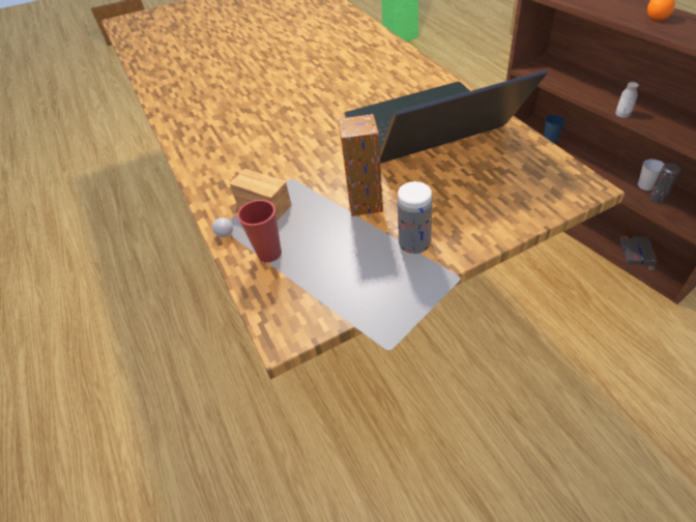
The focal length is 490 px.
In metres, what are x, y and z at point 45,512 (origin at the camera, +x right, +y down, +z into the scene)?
(-0.846, 0.704, 1.450)

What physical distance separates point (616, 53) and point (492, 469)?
142.0 centimetres

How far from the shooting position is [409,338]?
1.701m

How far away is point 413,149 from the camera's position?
3.699 ft

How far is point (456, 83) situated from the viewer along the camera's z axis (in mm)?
1323

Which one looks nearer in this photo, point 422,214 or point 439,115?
point 422,214

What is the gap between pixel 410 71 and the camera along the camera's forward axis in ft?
4.624

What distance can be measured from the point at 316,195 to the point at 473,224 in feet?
1.130

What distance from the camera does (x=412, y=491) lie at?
136.7cm

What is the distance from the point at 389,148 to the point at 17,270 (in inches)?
70.91

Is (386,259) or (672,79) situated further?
(672,79)

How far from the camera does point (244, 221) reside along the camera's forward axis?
0.919 meters

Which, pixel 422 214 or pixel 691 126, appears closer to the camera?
pixel 422 214

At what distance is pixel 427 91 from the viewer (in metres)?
1.307

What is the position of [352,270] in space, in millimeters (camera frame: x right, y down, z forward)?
(10, 18, 924)

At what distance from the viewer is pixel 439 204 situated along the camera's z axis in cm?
102.3

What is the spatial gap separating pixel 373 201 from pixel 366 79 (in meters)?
0.565
